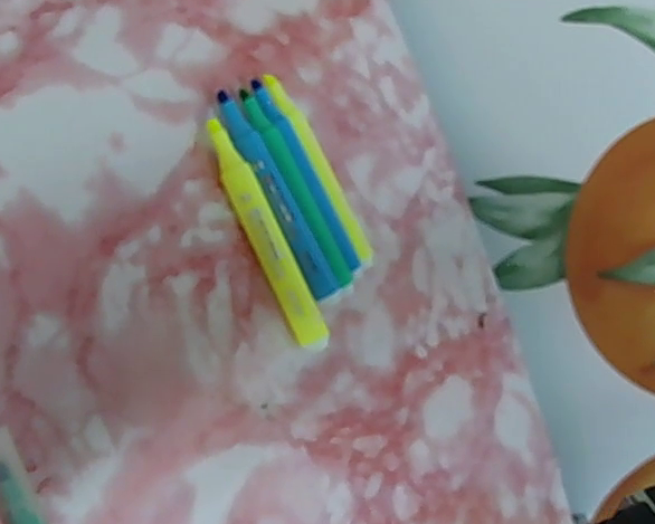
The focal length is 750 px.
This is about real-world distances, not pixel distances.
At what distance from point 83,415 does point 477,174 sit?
1.611 feet

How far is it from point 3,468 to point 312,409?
184 mm

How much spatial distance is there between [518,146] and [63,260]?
0.475 m

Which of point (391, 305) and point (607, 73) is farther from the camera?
point (607, 73)

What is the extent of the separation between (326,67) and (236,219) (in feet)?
0.572

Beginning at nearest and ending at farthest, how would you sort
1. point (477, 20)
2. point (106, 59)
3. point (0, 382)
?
point (0, 382) → point (106, 59) → point (477, 20)

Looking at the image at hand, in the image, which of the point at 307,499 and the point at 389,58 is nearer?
the point at 307,499

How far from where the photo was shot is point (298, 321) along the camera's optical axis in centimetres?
36.7

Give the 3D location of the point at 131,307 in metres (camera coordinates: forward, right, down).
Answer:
(0.288, -0.076, 0.017)

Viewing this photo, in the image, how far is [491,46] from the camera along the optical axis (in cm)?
63.7

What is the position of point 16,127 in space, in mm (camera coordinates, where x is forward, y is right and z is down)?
(262, -116, -51)

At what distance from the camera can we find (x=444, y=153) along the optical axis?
0.628 m

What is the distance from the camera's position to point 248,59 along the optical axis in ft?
1.355

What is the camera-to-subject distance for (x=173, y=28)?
1.191ft

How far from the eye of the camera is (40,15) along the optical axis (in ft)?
0.942

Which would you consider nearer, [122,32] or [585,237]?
[122,32]

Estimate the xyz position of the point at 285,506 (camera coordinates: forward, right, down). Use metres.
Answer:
(0.329, -0.019, 0.109)

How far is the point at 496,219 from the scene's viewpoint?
673mm

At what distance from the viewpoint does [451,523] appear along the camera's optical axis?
0.455 m

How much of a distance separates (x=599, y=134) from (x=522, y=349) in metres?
0.211

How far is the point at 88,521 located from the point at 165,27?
9.30 inches

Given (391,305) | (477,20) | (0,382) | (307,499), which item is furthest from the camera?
(477,20)

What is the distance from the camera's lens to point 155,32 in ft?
1.149
